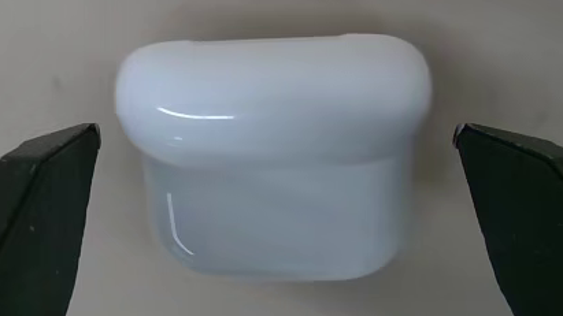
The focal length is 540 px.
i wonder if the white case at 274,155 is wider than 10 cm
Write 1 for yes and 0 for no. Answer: 0
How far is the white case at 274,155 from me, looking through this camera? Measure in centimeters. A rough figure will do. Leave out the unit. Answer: 9
